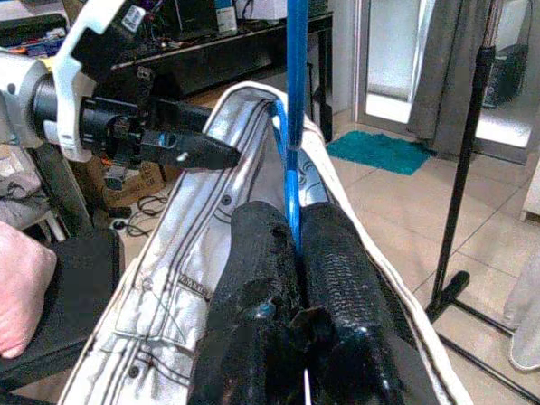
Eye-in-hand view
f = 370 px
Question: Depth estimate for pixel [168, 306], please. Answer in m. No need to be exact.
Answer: 0.20

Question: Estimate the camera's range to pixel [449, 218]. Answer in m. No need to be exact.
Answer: 0.88

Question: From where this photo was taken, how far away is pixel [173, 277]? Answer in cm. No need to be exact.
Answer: 20

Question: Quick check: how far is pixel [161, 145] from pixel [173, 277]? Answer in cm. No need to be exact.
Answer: 8

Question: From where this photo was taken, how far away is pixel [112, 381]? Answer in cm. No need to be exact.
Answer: 17

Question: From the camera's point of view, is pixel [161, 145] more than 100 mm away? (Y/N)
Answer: Y

